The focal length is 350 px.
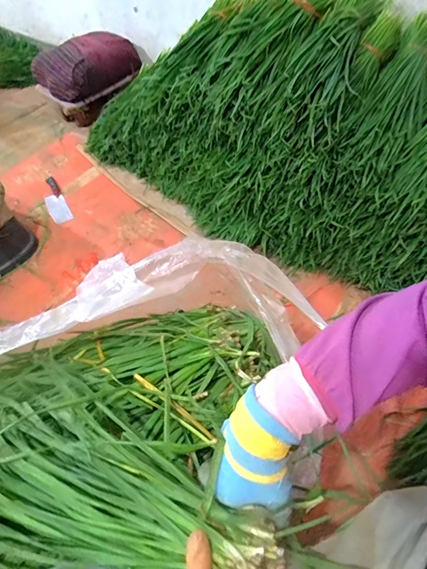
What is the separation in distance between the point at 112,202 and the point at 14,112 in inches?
38.26

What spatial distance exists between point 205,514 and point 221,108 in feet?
3.070

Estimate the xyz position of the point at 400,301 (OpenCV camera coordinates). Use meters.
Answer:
(0.158, 0.014, 0.299)

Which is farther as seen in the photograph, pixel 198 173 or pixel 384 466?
pixel 198 173

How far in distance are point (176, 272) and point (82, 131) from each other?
4.644 ft

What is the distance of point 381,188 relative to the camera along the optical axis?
0.882 metres

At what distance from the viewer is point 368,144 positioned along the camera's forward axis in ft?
2.797

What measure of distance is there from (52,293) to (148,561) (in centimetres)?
87.5

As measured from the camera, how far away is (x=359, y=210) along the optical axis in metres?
0.946

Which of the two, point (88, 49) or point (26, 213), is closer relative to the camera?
point (26, 213)

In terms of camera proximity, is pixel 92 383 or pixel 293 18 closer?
pixel 92 383

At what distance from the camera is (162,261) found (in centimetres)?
52.8

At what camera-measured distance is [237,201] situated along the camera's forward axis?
105.1cm

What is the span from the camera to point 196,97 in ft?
3.334

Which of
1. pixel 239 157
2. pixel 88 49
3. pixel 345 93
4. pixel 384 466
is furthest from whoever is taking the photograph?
pixel 88 49

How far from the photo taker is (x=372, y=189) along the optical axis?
0.887m

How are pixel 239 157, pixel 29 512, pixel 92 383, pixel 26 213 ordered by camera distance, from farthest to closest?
1. pixel 26 213
2. pixel 239 157
3. pixel 92 383
4. pixel 29 512

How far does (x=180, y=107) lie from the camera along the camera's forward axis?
106.4cm

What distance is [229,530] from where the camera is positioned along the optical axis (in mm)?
331

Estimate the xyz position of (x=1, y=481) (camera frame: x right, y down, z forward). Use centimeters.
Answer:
(-25.7, 23.9, 42.9)

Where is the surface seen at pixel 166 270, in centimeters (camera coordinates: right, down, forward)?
(-7.1, -2.1, 53.0)

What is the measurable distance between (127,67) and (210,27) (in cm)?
62.2

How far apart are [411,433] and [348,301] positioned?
378 mm
